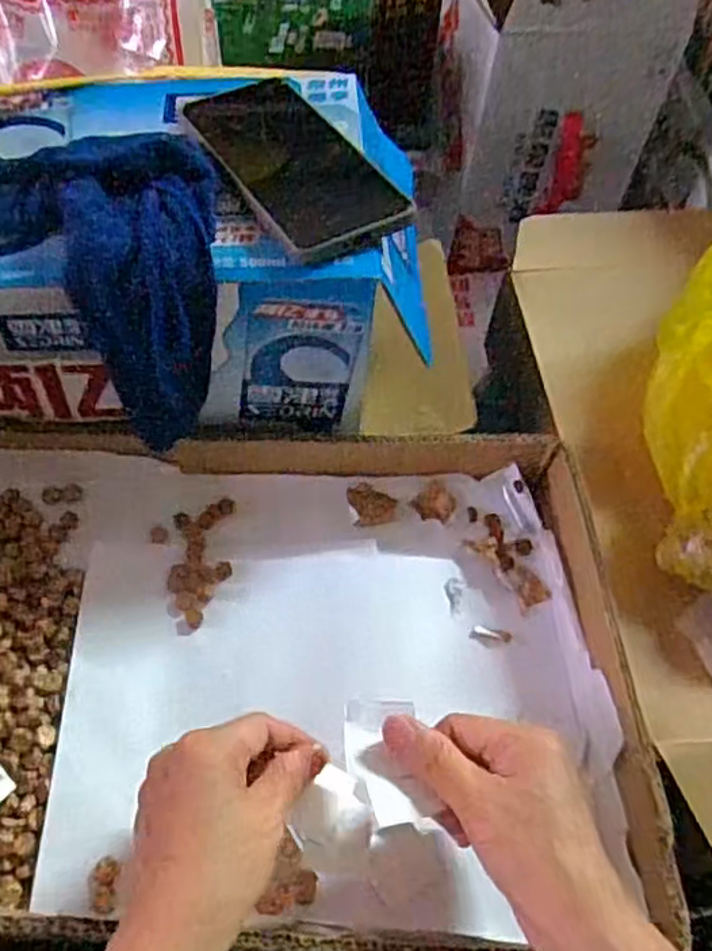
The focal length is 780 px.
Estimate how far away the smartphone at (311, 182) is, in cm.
45.9
